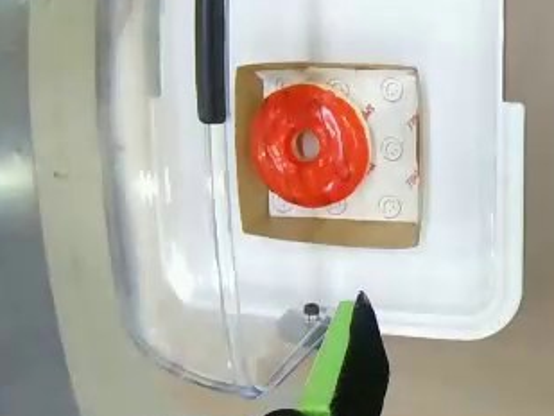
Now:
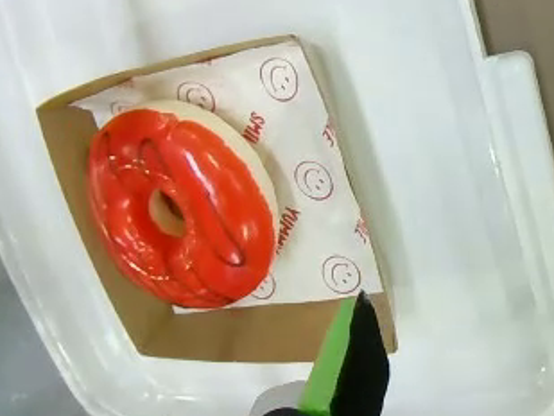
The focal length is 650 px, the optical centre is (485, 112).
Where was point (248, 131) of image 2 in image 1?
[364, 113]
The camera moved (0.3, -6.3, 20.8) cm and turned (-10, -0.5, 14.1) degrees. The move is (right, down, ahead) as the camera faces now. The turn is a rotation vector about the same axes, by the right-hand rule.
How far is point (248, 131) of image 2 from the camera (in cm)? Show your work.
Same point in image 1: (364, 113)
Lens distortion: too large to triangulate
Estimated depth ≈ 21.9 cm
